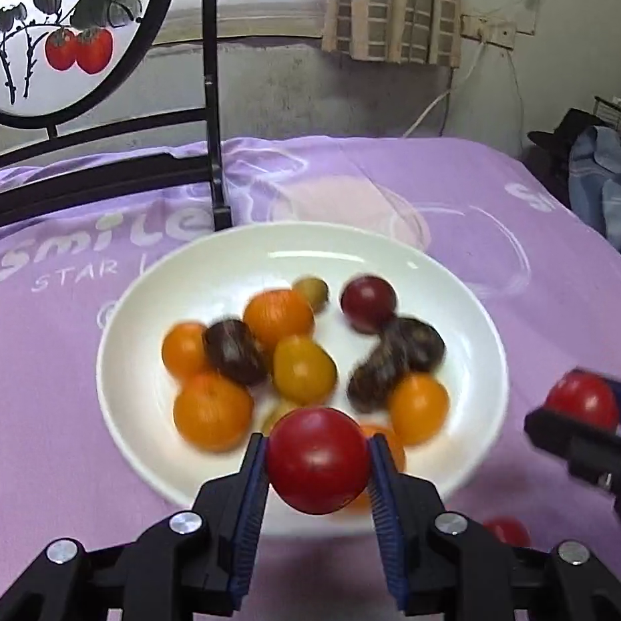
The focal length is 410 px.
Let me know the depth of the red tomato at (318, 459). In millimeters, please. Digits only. 102
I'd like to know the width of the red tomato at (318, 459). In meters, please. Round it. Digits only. 0.03
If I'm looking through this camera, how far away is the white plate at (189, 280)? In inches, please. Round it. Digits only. 12
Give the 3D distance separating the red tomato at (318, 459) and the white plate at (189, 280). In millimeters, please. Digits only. 230
